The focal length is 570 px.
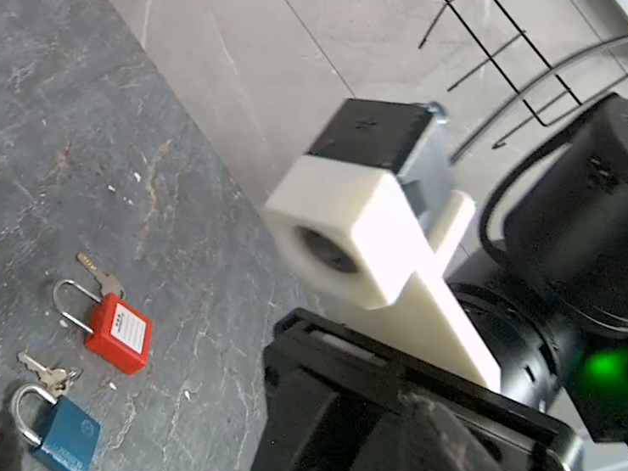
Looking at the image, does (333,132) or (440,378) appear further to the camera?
(440,378)

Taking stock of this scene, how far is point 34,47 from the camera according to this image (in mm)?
516

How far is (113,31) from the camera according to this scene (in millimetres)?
663

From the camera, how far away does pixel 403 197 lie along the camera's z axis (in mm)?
148

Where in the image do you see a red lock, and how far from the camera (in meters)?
[119,333], 0.428 meters

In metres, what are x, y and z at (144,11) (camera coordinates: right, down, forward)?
(-0.240, -0.296, 0.747)

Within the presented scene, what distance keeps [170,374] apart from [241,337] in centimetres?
12.1

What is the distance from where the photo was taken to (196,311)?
55.2cm

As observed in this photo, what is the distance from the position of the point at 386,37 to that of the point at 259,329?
14.21 inches

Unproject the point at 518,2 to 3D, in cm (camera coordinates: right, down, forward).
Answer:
(22.8, -25.0, 65.9)

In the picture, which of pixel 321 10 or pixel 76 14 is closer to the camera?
pixel 76 14

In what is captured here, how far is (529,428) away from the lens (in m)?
0.18

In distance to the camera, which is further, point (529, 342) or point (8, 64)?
point (8, 64)

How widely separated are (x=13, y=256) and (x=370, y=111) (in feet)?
1.11

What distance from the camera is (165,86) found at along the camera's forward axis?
705 millimetres

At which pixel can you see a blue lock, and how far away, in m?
(65, 439), 0.361 m

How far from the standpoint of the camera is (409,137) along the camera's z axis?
14.8cm

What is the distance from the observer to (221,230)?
661 mm

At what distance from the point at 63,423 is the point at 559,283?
0.30 meters
